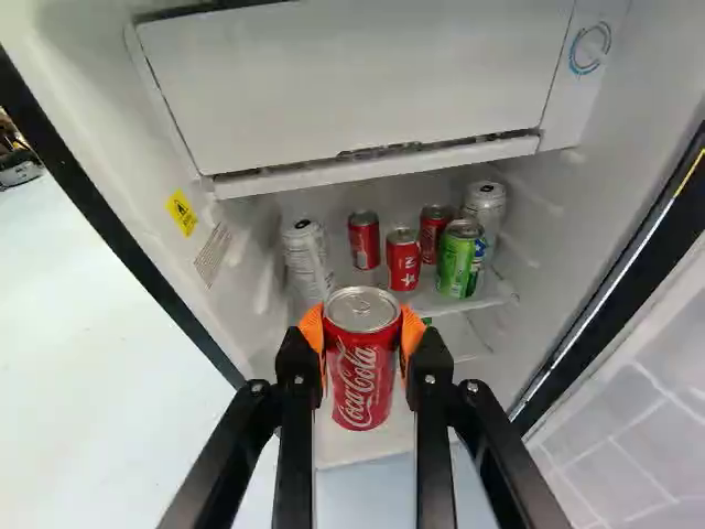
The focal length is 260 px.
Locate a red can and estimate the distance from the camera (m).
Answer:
[361,369], 0.177 m

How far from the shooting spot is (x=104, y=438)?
68.7cm

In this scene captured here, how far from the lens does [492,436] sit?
10.1cm

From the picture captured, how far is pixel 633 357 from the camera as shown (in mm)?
228

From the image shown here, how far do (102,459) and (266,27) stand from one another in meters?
1.00

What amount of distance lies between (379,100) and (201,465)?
259mm

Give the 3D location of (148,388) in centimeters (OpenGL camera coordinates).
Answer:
(-65.4, -34.1, -79.1)

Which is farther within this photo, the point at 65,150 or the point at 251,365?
the point at 251,365

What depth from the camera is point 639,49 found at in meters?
0.20

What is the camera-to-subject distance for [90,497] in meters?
0.58

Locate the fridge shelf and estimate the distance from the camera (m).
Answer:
[440, 302], 0.436 m

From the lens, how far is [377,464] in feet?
2.01

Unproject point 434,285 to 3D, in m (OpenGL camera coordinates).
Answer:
(0.126, -0.017, -0.461)

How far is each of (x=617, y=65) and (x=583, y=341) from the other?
0.963 ft

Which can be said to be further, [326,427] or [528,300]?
[326,427]

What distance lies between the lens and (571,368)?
0.35 m

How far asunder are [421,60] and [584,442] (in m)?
0.44

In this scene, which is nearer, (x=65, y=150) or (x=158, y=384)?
(x=65, y=150)

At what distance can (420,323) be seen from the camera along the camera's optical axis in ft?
0.57
